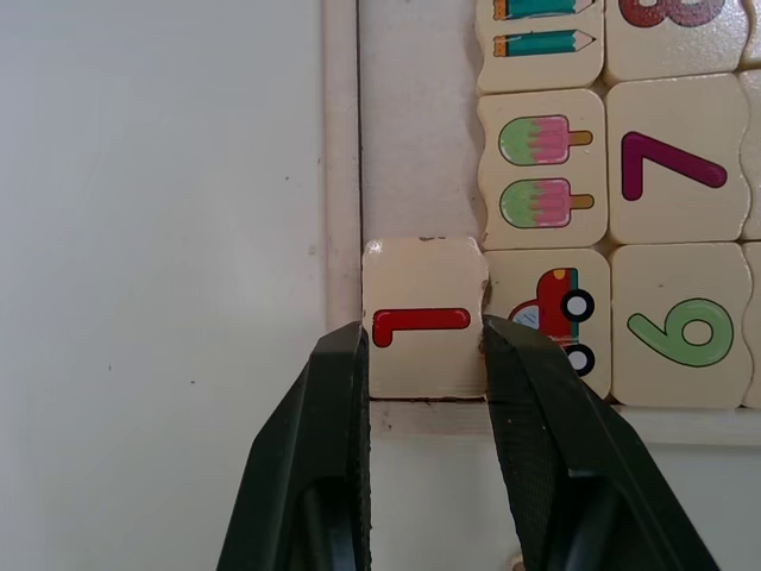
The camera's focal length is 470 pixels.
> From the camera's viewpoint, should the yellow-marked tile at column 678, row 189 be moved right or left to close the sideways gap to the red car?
Left
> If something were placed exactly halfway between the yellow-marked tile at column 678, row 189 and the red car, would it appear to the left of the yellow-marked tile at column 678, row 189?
Yes
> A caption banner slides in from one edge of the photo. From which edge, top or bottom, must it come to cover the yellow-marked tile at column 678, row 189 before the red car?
Top
